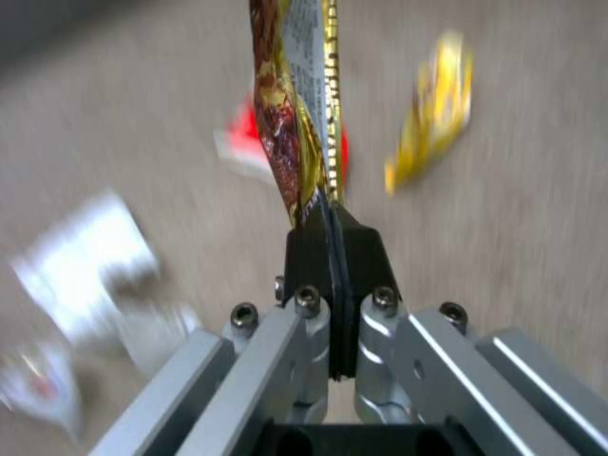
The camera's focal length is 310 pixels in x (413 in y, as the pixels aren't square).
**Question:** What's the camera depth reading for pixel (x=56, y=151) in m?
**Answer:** 0.434 m

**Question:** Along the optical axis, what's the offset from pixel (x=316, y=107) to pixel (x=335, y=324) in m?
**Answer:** -0.039 m

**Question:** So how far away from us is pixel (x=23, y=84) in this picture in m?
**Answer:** 0.487 m

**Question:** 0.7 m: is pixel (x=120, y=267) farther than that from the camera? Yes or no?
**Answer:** no

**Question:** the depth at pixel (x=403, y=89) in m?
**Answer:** 0.407 m

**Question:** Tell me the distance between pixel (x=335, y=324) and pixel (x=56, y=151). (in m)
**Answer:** 0.503 m

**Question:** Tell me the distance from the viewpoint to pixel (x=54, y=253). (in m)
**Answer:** 0.354 m

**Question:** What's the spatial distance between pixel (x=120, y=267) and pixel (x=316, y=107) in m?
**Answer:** 0.293 m

